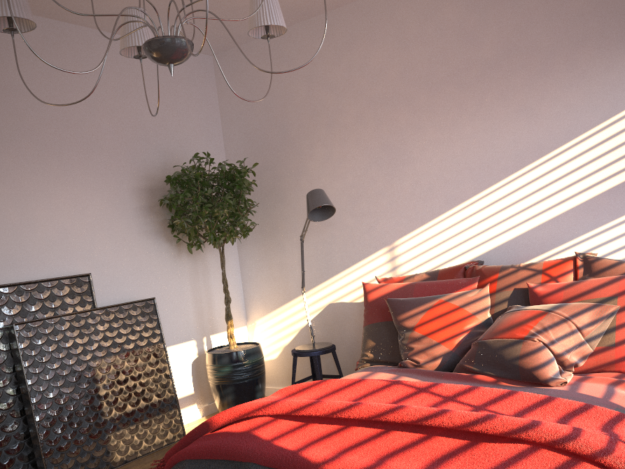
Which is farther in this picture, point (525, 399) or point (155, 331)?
point (155, 331)

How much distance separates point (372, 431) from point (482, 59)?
264cm

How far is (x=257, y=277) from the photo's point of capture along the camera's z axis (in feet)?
17.2

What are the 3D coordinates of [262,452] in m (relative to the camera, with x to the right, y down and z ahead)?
(-0.19, 0.83, 2.30)

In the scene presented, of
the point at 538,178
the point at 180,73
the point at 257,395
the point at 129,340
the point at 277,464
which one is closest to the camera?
the point at 277,464

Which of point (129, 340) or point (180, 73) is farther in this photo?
point (180, 73)

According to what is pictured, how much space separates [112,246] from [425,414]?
291cm

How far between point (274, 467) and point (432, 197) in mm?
2459

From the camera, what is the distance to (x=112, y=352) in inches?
158

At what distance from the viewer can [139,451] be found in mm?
3996

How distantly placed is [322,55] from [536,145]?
175 cm

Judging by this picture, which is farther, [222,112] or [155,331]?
[222,112]

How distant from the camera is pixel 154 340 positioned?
430cm

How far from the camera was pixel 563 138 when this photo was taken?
3.70m

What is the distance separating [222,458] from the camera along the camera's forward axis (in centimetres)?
243

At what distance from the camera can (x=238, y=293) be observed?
5290 mm

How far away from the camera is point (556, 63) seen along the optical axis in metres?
3.71

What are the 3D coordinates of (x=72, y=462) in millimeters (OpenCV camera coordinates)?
(-1433, 1358, 3631)

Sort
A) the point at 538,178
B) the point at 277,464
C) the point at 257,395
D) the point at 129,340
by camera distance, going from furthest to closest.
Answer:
the point at 257,395 > the point at 129,340 > the point at 538,178 > the point at 277,464

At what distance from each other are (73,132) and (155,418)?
1994mm

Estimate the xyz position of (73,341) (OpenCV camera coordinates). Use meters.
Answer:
(-1.48, 0.66, 3.83)

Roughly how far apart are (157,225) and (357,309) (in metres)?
1.63

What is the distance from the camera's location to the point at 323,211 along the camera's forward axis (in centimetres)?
414
